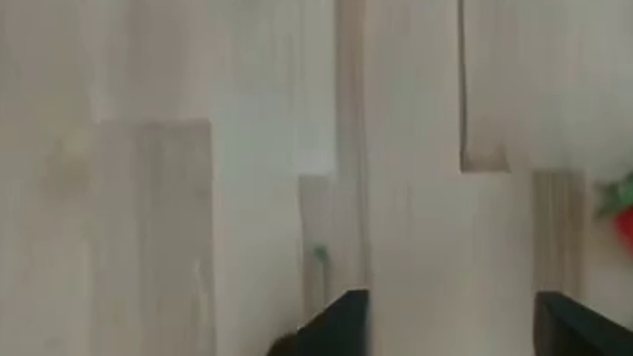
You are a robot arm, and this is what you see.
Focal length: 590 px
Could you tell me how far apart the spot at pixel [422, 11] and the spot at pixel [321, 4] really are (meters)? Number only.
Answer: 0.035
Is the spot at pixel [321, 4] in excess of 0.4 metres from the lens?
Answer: no
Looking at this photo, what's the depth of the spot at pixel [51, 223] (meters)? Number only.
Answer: 0.225
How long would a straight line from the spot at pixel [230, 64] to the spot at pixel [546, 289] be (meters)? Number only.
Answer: 0.135
